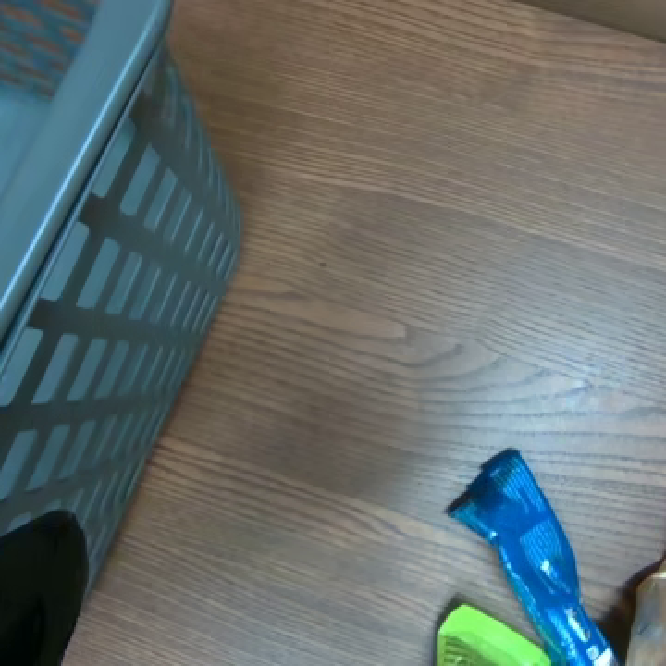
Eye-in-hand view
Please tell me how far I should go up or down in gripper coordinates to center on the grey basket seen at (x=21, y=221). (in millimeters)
Move 34 mm up.
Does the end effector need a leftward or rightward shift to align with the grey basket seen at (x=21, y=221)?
The grey basket seen at (x=21, y=221)? left.
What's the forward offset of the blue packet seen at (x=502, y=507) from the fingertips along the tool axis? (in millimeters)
About 222 mm, forward only.
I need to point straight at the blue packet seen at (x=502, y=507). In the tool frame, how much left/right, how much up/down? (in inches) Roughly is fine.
Shift 3 in to the right and 8 in down.
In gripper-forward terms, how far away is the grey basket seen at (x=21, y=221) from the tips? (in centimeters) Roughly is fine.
About 7 cm along the axis.
